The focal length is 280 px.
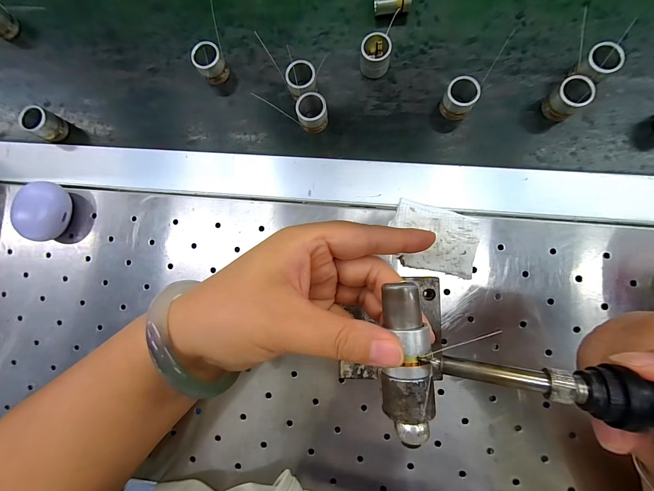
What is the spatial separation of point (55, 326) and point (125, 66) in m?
0.250

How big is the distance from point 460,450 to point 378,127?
10.66 inches

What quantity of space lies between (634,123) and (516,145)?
3.66 inches

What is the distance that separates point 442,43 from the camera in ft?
0.819

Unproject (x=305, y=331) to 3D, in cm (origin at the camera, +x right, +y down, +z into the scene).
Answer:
(-1.0, 4.0, 13.1)

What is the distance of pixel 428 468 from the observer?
220 millimetres

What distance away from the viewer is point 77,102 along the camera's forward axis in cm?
27.6

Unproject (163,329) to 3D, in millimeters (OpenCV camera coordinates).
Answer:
(-85, 44, 148)

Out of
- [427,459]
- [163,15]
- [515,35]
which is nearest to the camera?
[427,459]

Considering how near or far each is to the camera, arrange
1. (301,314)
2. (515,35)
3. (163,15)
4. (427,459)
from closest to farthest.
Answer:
1. (301,314)
2. (427,459)
3. (515,35)
4. (163,15)

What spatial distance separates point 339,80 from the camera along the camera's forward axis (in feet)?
0.843

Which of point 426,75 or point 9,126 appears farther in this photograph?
point 9,126

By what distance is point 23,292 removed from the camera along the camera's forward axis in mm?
259

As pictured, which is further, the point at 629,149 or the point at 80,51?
the point at 80,51

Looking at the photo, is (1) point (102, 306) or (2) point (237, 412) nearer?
(2) point (237, 412)

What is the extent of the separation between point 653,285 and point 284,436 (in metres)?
0.311

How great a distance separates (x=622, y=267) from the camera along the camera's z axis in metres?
0.218

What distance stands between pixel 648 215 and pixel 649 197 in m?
0.014

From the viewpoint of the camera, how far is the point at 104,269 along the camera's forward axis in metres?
0.267

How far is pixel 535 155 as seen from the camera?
0.233 meters

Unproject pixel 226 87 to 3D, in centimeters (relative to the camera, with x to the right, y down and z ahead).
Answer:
(-9.4, -14.9, 26.7)

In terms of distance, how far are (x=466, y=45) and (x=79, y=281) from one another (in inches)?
15.91

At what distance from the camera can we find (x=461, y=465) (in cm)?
22.0
